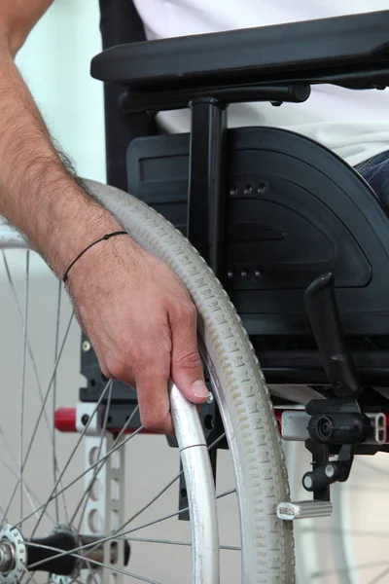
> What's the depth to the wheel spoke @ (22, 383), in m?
approximately 1.538m
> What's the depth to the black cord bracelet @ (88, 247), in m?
approximately 1.046m
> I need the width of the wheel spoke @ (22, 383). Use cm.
approximately 0.2cm
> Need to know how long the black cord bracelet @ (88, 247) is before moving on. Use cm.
approximately 5.5cm
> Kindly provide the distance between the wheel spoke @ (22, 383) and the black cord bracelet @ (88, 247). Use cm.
approximately 51.9cm
